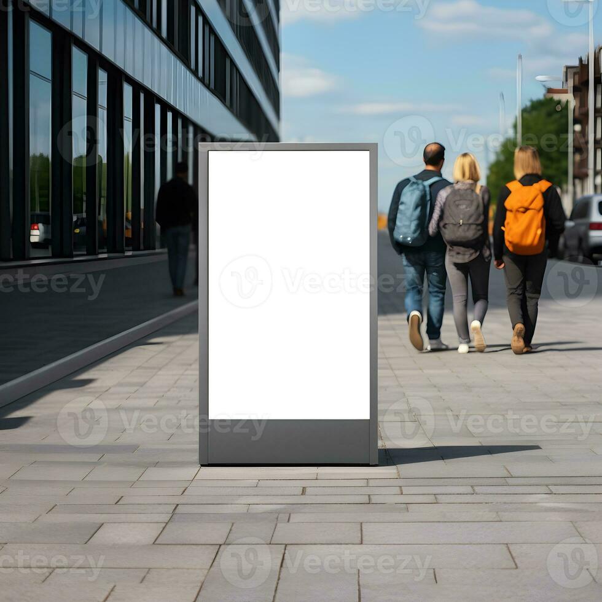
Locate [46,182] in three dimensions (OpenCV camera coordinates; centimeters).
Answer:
(-239, -112, 1041)

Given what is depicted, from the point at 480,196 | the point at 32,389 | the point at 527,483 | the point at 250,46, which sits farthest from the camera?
the point at 250,46

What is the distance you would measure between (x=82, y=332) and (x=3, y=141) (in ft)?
7.19

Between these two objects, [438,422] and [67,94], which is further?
[67,94]

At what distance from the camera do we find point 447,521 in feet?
14.7

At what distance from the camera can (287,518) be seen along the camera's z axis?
15.0 feet

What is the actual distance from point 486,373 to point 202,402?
422cm

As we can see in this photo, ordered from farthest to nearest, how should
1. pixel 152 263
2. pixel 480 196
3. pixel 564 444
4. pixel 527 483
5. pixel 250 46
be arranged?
pixel 250 46
pixel 152 263
pixel 480 196
pixel 564 444
pixel 527 483

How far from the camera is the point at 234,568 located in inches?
153

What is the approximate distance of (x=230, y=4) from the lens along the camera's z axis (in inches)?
1155

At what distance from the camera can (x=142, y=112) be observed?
15.1 meters

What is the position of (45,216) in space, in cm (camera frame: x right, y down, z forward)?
(-242, -80, 1047)

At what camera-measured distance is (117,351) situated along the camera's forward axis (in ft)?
37.0

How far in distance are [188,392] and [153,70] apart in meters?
8.98

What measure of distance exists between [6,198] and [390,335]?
505cm

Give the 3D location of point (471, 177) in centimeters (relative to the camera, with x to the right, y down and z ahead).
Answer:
(163, -119, 1059)

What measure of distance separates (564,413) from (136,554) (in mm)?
3897

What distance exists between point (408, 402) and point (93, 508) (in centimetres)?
338

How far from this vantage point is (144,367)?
9891 mm

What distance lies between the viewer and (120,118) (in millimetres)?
13680

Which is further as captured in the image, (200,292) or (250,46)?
(250,46)

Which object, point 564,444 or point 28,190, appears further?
point 28,190

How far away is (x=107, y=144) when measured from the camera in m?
12.9
